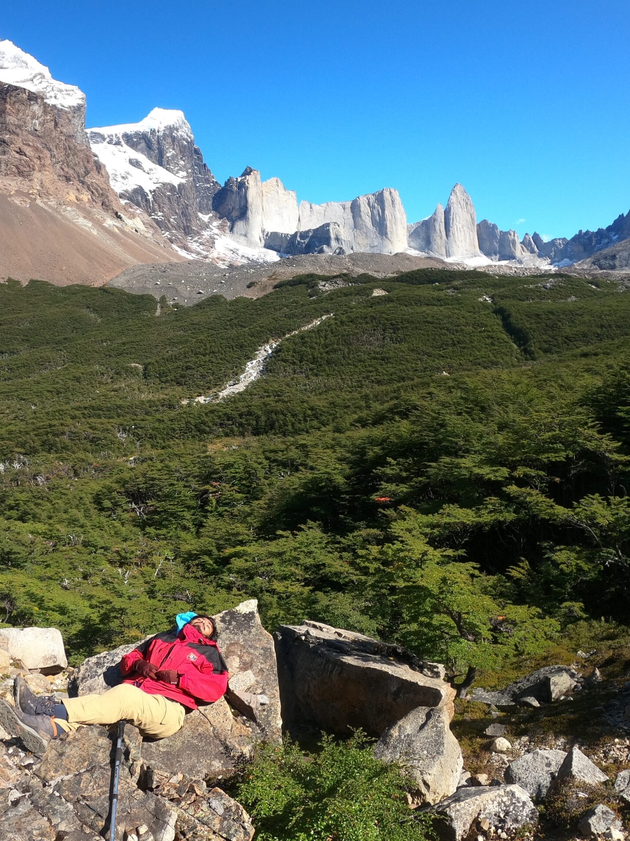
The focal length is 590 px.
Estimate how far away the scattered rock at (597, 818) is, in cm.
504.7
